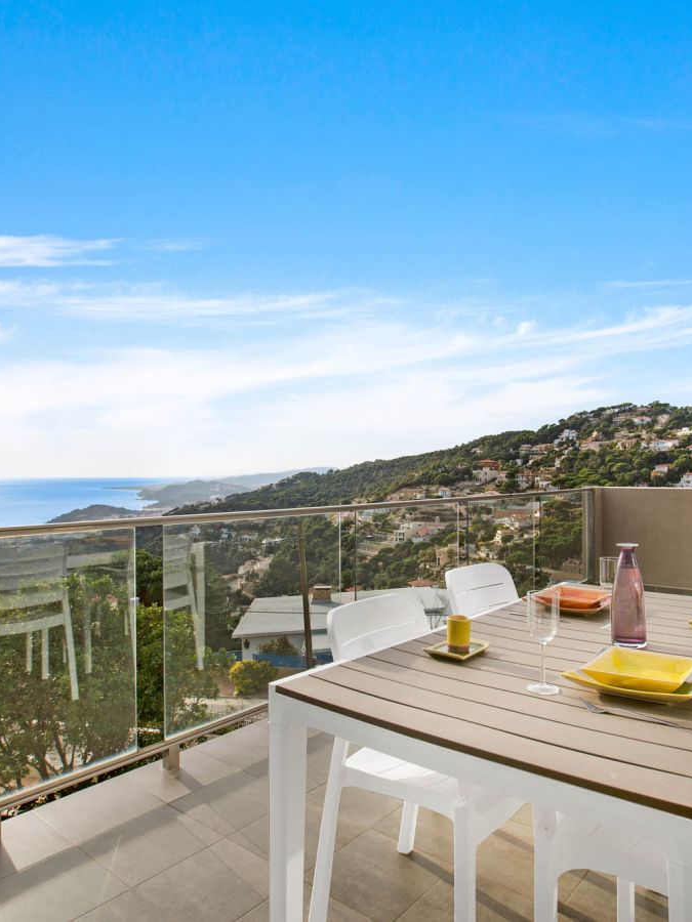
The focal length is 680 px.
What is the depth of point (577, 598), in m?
2.25
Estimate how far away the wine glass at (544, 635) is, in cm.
147.3
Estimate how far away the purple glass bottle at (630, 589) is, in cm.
177.4
